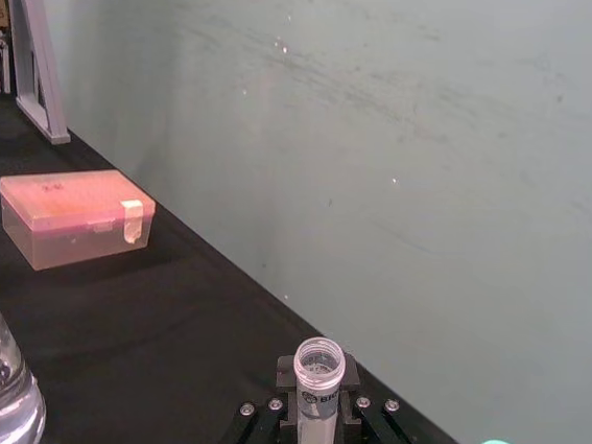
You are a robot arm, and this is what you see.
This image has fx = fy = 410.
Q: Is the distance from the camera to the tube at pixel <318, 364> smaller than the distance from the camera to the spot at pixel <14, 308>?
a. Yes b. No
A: a. Yes
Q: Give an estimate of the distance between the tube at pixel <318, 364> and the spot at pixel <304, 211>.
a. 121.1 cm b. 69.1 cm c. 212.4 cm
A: b. 69.1 cm
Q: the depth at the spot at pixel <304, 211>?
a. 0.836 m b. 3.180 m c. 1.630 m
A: a. 0.836 m
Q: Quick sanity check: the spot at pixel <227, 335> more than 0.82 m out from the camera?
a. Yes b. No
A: b. No
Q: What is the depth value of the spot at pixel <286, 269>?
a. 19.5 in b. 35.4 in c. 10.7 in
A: b. 35.4 in
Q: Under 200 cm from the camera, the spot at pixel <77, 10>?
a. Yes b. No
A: a. Yes
